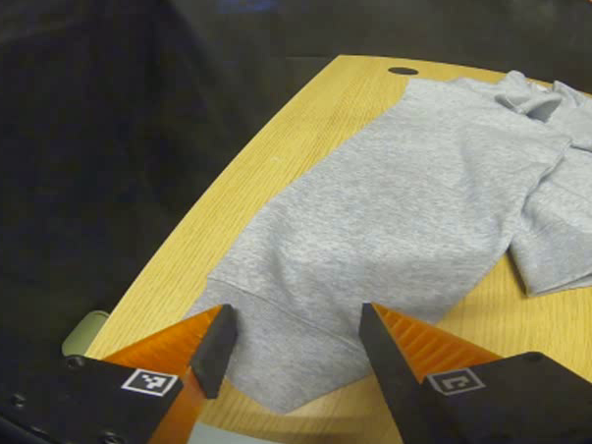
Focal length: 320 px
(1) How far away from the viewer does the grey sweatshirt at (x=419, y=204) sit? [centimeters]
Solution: It's roughly 21.2 centimeters from the lens.
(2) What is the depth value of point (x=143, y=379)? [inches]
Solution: Somewhere near 2.8 inches.
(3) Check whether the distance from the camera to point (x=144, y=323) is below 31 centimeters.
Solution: Yes
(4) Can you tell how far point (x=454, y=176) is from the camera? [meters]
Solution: Looks like 0.232 meters.
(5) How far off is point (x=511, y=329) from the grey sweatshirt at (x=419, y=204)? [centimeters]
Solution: Looks like 11.8 centimeters.
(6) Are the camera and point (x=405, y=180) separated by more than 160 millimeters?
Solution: Yes
